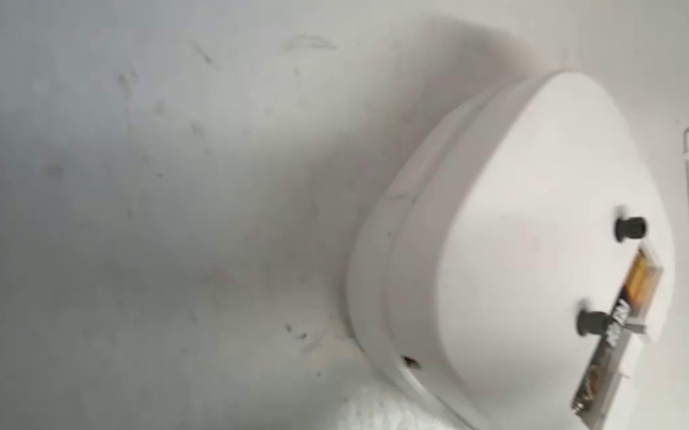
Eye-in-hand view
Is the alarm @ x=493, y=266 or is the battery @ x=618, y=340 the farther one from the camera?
the battery
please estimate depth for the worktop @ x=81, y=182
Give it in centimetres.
about 9.8 cm
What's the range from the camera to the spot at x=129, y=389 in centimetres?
about 9.9 cm
